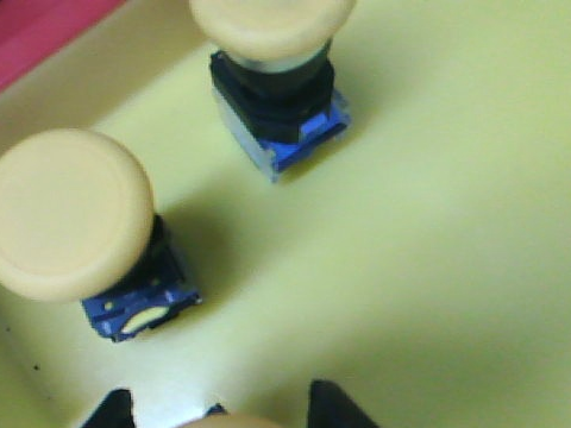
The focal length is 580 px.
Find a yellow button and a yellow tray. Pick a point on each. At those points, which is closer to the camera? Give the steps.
Yellow button: pixel (63, 205), depth: about 12.2 cm
Yellow tray: pixel (418, 268), depth: about 18.5 cm
Comparison: 12.2 < 18.5
Answer: yellow button
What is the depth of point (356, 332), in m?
0.183
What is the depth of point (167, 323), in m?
0.191
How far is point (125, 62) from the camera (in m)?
0.201
